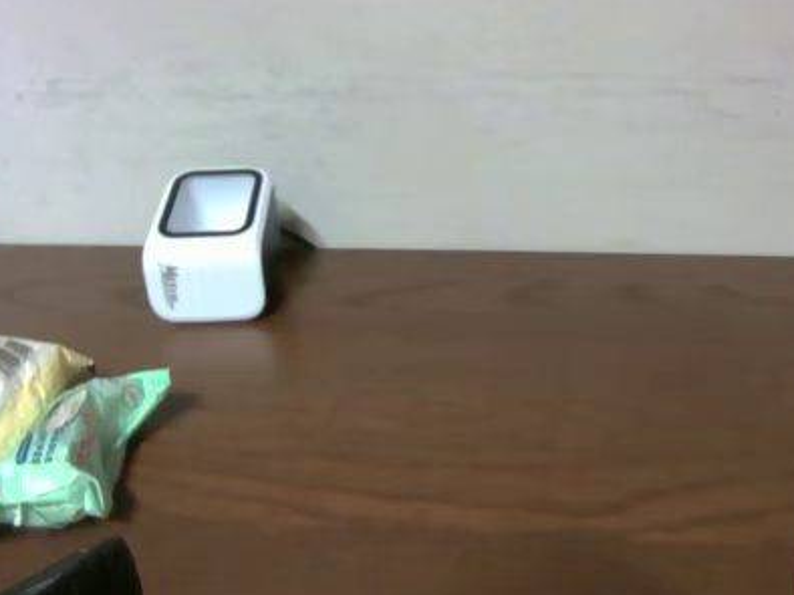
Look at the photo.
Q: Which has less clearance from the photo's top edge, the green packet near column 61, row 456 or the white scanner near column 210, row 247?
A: the white scanner
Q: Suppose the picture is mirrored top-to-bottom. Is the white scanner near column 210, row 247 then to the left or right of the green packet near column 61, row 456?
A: right
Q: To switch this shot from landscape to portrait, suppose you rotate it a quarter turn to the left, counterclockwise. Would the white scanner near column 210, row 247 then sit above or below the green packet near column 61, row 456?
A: above
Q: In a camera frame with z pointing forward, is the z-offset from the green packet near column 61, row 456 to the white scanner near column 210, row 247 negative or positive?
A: positive
